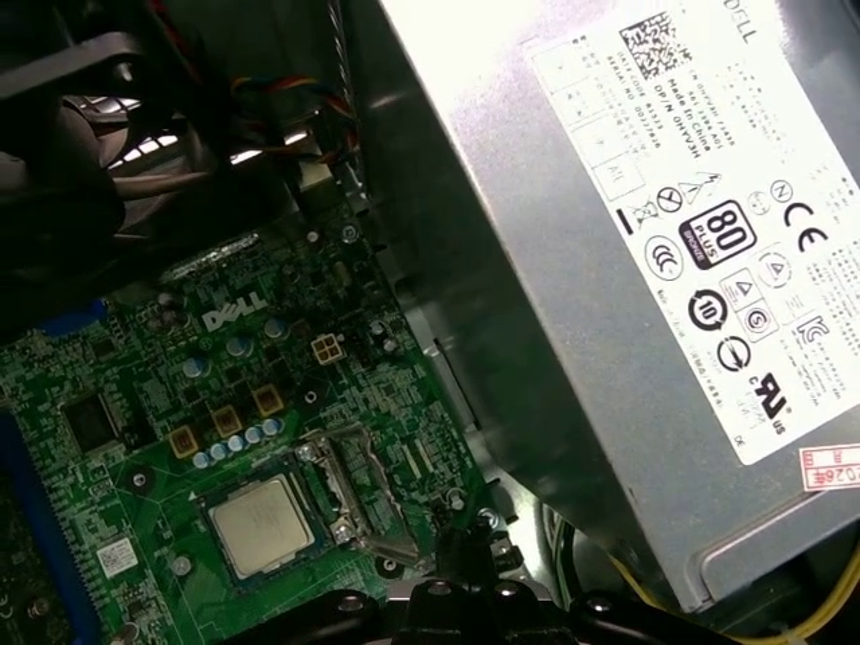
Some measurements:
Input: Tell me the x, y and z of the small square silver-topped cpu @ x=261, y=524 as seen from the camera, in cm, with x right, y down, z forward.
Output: (-6.5, 7.6, 20.8)
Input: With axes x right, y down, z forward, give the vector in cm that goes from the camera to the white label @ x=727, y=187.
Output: (5.1, -2.4, 9.0)
